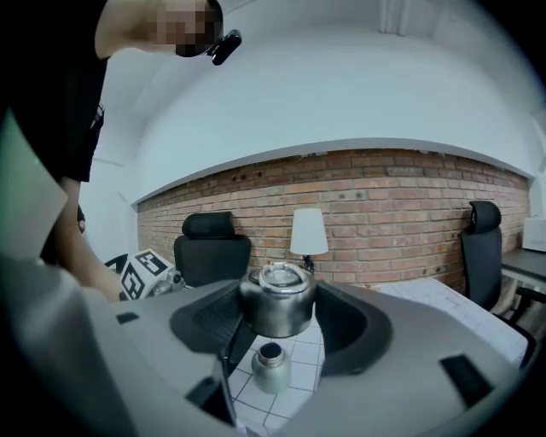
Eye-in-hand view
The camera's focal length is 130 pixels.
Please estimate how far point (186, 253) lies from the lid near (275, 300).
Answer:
887 mm
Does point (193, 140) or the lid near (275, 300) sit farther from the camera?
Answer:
point (193, 140)
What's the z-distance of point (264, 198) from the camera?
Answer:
747 mm
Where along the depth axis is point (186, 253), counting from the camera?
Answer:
718 mm
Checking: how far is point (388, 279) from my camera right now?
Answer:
497 mm
